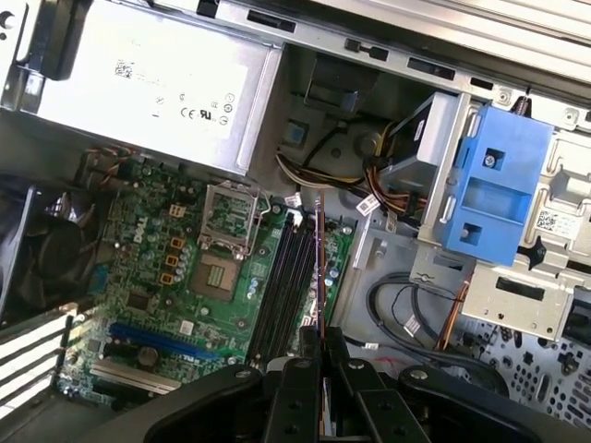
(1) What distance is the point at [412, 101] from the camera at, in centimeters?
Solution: 25.1 centimeters
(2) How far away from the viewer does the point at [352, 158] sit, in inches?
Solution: 14.2 inches
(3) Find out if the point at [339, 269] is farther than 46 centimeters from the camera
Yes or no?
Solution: No
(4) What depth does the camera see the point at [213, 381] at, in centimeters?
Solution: 10.1 centimeters
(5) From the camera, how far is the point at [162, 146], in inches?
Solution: 8.4 inches
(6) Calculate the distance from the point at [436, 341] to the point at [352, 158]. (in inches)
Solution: 7.5 inches
